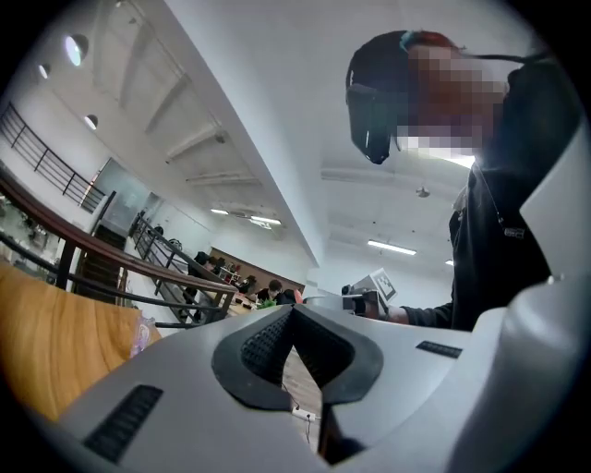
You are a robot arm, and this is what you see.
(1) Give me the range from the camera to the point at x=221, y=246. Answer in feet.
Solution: 17.2
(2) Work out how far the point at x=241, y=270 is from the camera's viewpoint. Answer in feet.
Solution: 15.4
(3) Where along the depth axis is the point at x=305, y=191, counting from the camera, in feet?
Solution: 6.3
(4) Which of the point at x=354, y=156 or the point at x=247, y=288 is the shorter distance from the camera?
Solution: point at x=354, y=156
